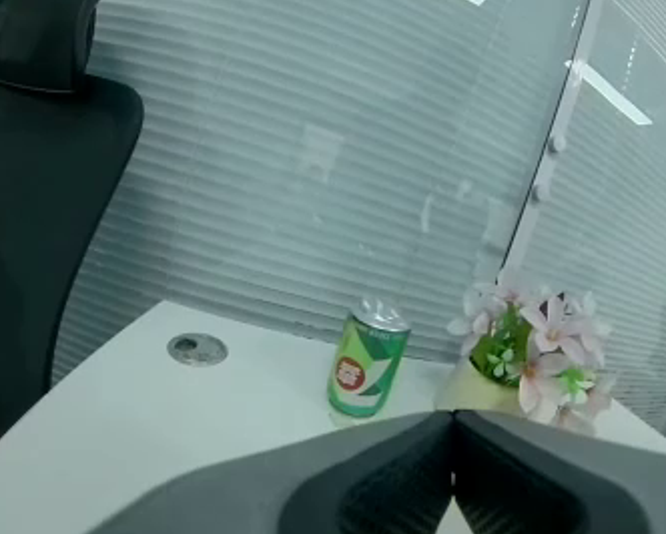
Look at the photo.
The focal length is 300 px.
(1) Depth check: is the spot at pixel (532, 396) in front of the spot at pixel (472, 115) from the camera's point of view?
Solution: Yes.
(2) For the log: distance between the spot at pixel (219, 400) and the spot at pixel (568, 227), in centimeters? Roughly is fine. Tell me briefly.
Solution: About 61 cm apart.
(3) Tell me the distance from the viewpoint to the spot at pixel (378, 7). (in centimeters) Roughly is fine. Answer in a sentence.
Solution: It's about 39 cm away.
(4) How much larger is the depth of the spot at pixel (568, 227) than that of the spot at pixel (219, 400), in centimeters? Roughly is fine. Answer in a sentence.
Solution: It's 17 cm deeper.
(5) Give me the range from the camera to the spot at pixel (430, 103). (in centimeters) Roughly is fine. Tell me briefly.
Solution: About 42 cm.
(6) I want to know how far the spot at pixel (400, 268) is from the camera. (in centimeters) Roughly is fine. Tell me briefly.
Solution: 48 cm.
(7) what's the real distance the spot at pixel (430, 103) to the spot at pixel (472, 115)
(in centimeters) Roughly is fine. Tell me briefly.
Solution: Roughly 7 cm.
